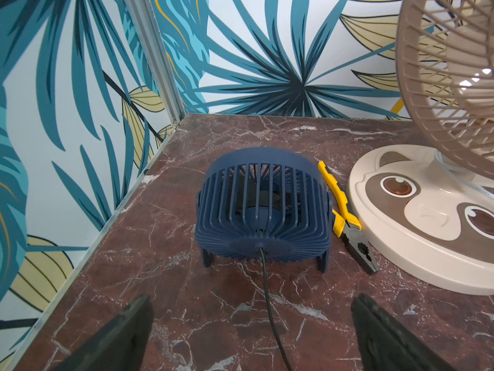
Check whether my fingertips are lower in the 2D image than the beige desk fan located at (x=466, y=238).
Yes.
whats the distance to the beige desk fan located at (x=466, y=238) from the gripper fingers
Around 280 mm.
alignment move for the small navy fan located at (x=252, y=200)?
Right by 1 mm and up by 3 mm.
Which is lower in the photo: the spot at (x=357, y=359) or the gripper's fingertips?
The spot at (x=357, y=359).
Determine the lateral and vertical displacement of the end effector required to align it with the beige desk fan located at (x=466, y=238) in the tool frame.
Right by 243 mm and down by 68 mm.
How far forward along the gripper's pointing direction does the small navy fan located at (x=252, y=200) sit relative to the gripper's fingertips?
Around 81 mm.
